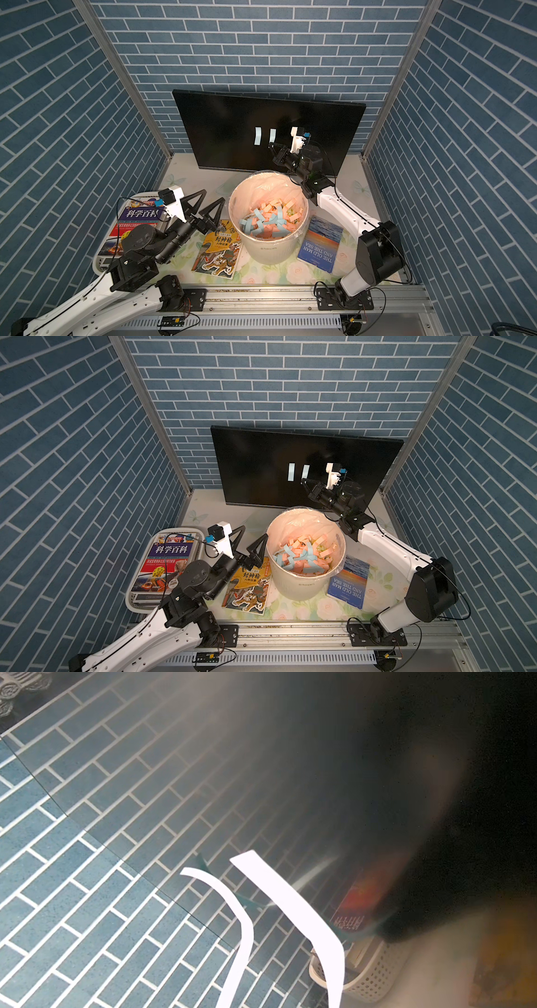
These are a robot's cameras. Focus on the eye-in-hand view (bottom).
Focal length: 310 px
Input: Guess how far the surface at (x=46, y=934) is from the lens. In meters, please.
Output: 0.624 meters or so.
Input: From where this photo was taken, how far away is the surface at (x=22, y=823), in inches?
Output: Looks like 25.5 inches.
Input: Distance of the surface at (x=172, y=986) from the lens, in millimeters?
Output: Maybe 671 millimeters.
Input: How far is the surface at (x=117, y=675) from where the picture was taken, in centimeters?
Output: I'd estimate 9.8 centimeters.
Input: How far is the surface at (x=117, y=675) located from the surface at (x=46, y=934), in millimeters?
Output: About 657 millimeters apart.
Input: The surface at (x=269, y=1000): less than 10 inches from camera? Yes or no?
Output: No.
